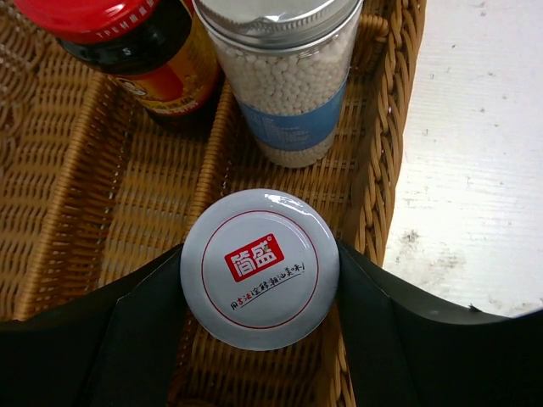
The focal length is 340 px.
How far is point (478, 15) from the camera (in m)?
0.26
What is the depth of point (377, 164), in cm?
18.4
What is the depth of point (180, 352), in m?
0.21
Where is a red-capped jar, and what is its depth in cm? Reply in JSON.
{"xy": [153, 44], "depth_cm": 14.2}
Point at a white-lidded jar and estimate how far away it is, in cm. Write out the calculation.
Location: (260, 258)
Endpoints: (260, 189), (260, 349)
Size in pixels = 349 - 189 = 160 px
Real size ≈ 5.9 cm
Depth = focal length × real size / size in pixels = 340 × 5.9 / 160 = 12.5 cm
